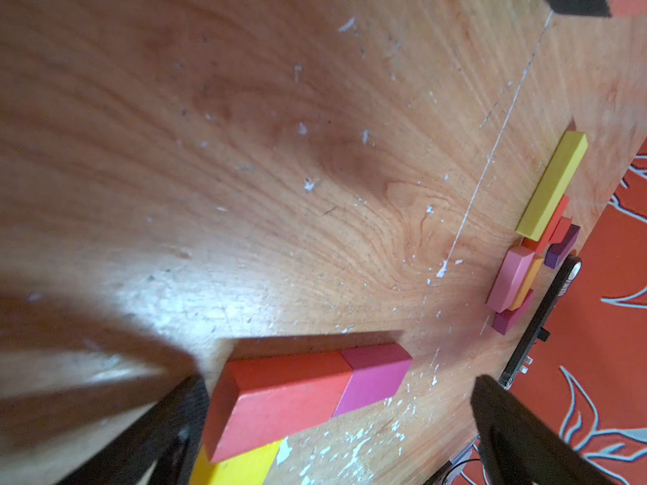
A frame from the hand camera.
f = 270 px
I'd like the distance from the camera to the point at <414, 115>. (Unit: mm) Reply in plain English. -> The estimated depth of the point at <414, 115> from the camera is 110 millimetres.
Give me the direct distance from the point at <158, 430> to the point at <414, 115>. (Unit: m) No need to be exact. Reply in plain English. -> In the real scene, the point at <158, 430> and the point at <414, 115> are separated by 0.13 metres, point to point.
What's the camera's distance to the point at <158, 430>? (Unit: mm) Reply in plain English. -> Relative to the camera, the point at <158, 430> sits at a depth of 77 millimetres.
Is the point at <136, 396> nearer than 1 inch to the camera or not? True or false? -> false
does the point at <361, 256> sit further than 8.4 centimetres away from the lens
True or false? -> true
